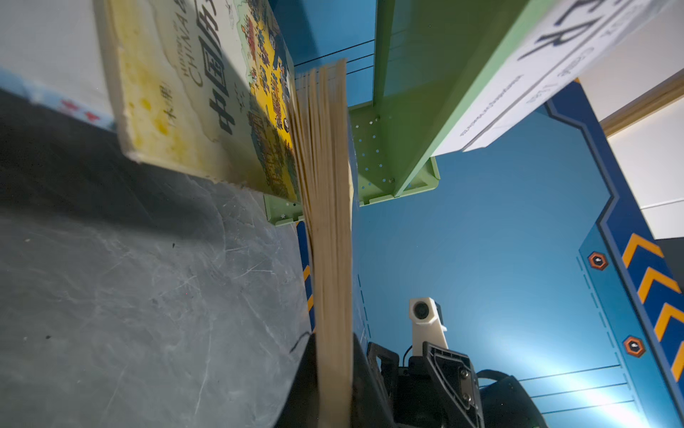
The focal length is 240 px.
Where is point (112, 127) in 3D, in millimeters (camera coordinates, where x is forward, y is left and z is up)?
(70, 65, 23)

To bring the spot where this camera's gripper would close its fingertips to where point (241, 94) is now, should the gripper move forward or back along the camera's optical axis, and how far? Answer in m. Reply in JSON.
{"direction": "forward", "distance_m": 0.066}

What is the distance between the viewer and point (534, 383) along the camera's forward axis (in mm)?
597

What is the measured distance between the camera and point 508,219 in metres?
0.68

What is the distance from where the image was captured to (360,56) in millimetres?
581

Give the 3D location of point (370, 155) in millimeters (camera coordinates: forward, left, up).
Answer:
(492, -74, 105)

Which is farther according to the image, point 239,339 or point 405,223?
point 405,223

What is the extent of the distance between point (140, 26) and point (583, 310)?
3.047ft

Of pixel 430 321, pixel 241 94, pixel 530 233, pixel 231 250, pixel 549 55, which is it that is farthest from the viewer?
pixel 530 233

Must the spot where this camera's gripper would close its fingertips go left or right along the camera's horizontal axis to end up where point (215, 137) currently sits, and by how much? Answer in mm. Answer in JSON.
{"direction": "left", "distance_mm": 58}

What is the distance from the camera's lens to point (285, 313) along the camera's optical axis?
0.50m

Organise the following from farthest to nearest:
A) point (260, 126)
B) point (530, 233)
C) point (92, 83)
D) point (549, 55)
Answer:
point (530, 233), point (260, 126), point (549, 55), point (92, 83)

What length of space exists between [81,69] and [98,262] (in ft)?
0.57

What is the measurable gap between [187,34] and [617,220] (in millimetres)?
983

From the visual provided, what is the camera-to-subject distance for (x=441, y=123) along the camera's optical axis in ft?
0.56

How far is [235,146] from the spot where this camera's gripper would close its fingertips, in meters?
0.11

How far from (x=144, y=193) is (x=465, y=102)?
27.6 centimetres

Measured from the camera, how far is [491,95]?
0.474ft

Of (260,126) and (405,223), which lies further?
(405,223)

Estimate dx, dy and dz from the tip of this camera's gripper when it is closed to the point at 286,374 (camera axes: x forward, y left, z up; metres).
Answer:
(0.354, 0.090, -0.238)

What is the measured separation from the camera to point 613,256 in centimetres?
62.3

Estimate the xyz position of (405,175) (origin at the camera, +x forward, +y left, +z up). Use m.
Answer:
(0.347, -0.103, 0.047)

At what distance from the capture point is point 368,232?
2.452ft

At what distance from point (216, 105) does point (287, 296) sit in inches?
18.33

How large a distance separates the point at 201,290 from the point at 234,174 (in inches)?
8.23

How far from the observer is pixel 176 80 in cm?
9.7

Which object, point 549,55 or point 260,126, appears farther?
point 260,126
